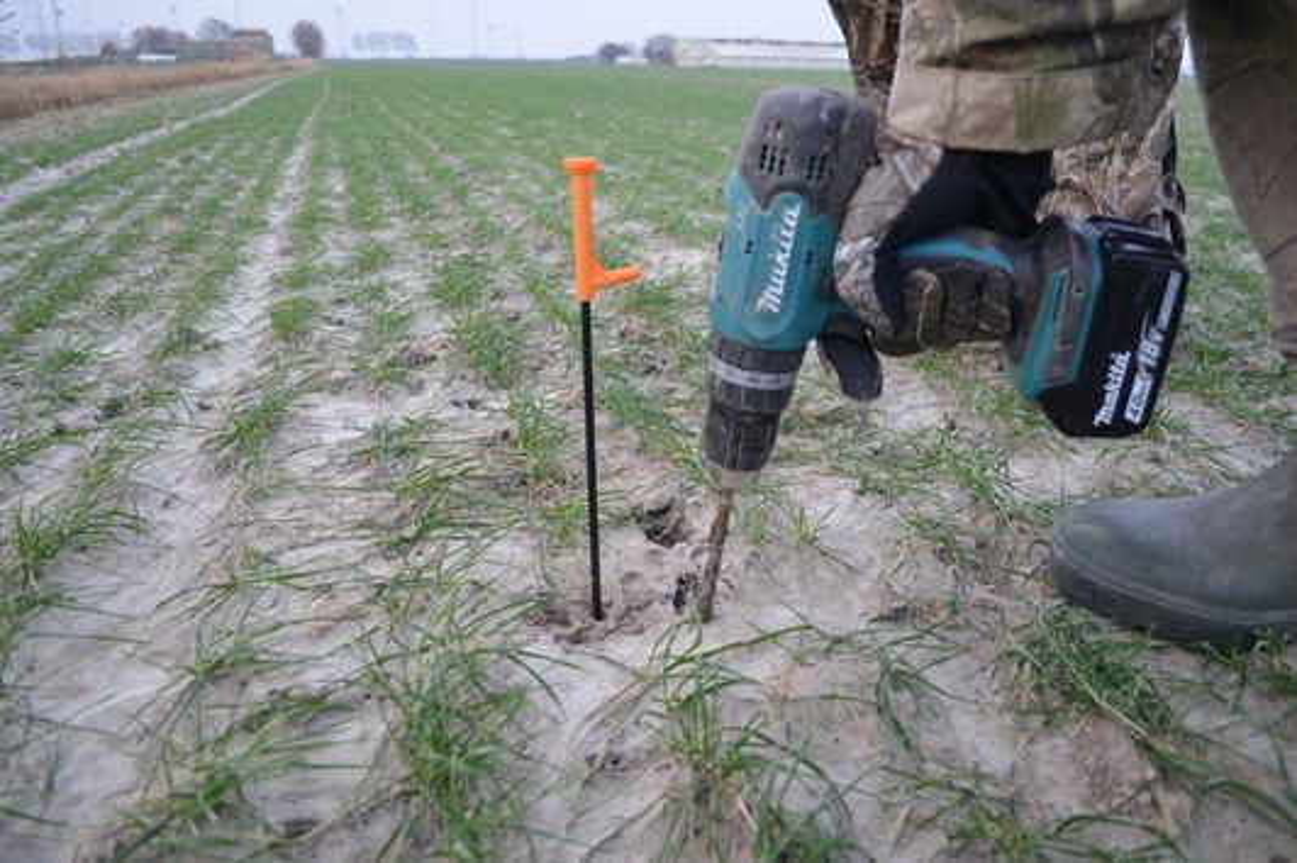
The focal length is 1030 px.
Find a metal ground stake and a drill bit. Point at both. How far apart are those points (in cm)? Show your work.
Metal ground stake: pixel (588, 357), depth ≈ 58.8 cm
Drill bit: pixel (715, 554), depth ≈ 60.4 cm
Difference across the image ≈ 13.6 cm
Depth difference = 60.4 - 58.8 = 1.6 cm
Distance = √(difference across the image² + depth difference²) = √(13.6² + 1.6²) = 13.7 cm
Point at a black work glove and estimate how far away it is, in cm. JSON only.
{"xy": [932, 213], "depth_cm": 52.0}
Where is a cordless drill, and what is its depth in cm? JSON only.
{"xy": [795, 303], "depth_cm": 54.9}
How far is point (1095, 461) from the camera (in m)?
0.813
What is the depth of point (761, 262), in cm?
54.7
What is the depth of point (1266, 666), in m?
0.567
